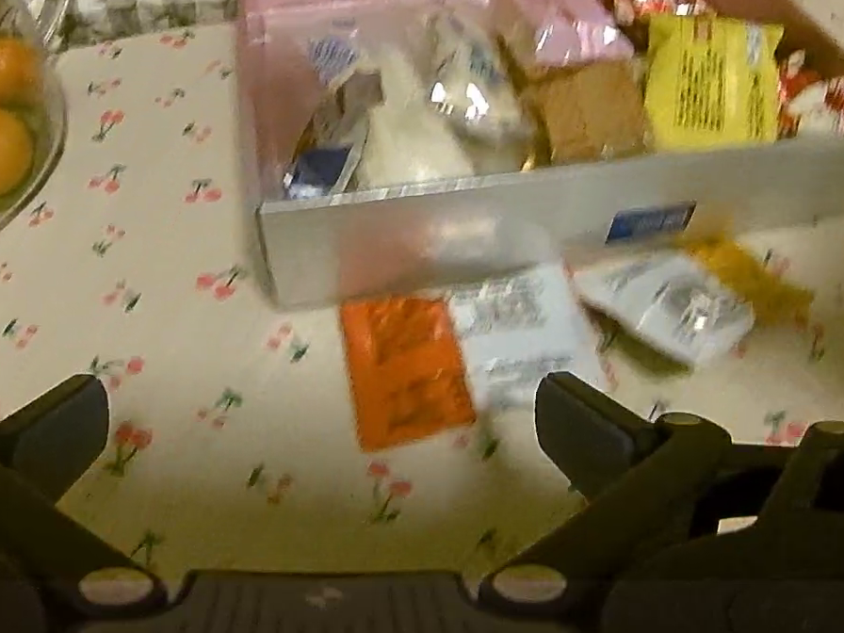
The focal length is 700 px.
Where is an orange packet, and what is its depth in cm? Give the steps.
Location: (403, 370)
Edge pixels: (350, 379), (462, 361)
Size in the image = √((462 - 350)² + (379 - 361)²) = 113 px
Physical size ≈ 3.3 cm
Depth = focal length · physical size / size in the image = 700 · 3.3 / 113 = 20.4 cm
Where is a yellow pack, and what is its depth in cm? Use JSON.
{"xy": [714, 83], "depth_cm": 22.5}
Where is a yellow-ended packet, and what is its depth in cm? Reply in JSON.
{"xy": [676, 300], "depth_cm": 18.7}
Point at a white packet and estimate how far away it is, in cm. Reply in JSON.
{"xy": [516, 332], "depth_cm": 19.9}
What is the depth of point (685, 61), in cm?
23.2
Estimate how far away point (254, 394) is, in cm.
20.4
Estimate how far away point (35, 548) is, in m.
0.065
